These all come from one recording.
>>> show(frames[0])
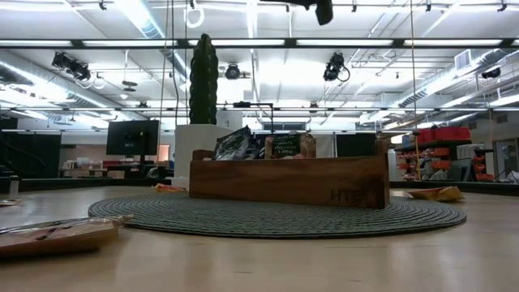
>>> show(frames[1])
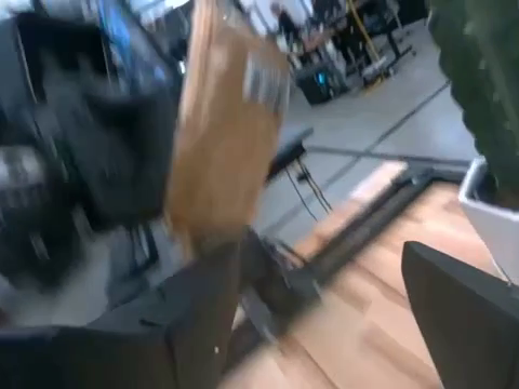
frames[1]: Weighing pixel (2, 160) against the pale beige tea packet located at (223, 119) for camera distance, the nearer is the pale beige tea packet located at (223, 119).
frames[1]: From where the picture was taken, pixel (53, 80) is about 18 centimeters away.
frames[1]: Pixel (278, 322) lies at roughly 57 centimeters from the camera.
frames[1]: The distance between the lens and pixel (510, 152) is 30 centimeters.
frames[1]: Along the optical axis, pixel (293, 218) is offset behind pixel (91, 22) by 255 centimeters.
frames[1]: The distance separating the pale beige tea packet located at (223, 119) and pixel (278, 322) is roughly 52 centimeters.
